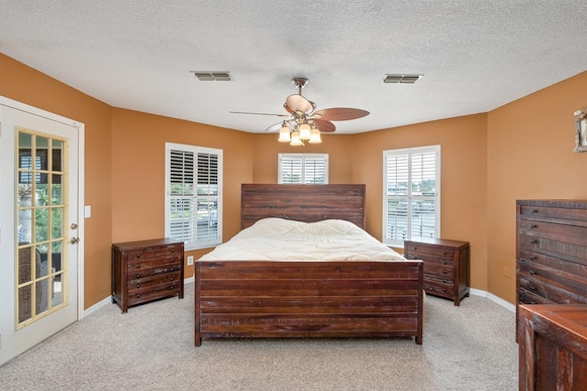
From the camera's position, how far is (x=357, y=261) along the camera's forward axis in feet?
8.48

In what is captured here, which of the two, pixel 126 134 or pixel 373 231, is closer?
pixel 126 134

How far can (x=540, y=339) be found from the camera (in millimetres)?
1168

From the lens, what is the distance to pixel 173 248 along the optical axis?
378 cm

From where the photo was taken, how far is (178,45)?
84.1 inches

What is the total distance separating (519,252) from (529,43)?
6.08 feet

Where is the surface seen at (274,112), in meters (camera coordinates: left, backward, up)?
(0.26, -3.84, 1.17)

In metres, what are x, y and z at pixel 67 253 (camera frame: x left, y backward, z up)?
(2.45, -3.09, -0.62)

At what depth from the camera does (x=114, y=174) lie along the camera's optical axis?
3.82 meters

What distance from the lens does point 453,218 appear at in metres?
4.05

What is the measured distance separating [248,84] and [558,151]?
332 centimetres

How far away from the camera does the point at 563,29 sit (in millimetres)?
1775

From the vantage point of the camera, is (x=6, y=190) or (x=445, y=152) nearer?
(x=6, y=190)

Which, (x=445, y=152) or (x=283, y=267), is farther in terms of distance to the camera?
(x=445, y=152)

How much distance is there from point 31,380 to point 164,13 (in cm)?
288

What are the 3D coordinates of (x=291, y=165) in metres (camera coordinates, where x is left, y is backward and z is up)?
(0.03, -5.22, 0.58)

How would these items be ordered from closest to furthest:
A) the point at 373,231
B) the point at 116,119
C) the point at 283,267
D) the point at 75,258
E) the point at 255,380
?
the point at 255,380 → the point at 283,267 → the point at 75,258 → the point at 116,119 → the point at 373,231

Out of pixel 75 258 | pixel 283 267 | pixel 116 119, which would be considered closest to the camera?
pixel 283 267

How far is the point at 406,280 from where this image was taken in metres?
2.55

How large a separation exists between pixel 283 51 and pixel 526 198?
10.6 ft

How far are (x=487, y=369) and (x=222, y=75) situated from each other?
3484mm

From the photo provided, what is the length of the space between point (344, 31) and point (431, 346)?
111 inches

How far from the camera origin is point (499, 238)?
3.53 m
